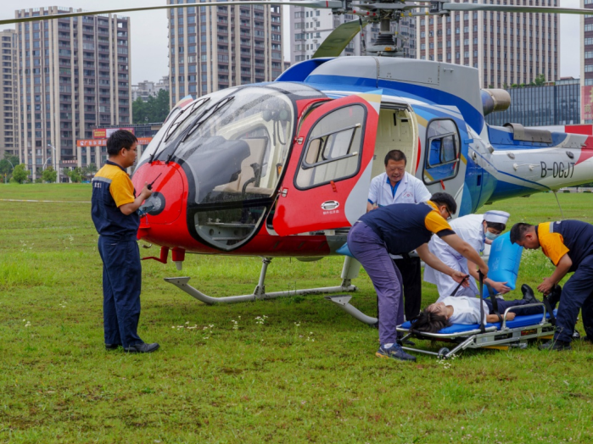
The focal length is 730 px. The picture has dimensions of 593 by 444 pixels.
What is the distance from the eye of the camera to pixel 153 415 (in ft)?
16.9

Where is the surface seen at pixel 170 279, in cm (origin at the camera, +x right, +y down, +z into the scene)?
(-154, 70, 890)

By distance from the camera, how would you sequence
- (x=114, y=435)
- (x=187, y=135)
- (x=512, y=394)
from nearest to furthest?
1. (x=114, y=435)
2. (x=512, y=394)
3. (x=187, y=135)

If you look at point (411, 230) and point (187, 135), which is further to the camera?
point (187, 135)

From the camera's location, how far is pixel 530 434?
15.5ft

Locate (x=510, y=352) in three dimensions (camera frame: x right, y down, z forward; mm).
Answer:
(2022, 1232, 6933)

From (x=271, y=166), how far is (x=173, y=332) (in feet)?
6.95

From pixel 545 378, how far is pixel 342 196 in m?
2.74

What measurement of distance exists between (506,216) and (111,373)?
13.0 ft

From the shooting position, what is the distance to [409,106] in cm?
861

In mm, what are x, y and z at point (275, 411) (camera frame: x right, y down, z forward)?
(-154, 1371, 5264)

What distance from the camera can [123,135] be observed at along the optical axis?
22.5ft

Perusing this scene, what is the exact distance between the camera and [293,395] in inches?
223

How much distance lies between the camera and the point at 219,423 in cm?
501

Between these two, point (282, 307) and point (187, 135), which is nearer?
point (187, 135)

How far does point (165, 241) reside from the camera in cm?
786

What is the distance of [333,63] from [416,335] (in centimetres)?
408

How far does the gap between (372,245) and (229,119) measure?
232cm

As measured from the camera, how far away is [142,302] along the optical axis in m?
10.3

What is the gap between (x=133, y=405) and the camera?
5387 mm

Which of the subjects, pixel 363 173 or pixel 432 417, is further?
pixel 363 173

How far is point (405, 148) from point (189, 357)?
14.3ft

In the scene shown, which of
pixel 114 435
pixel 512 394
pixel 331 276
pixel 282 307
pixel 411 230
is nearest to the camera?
pixel 114 435
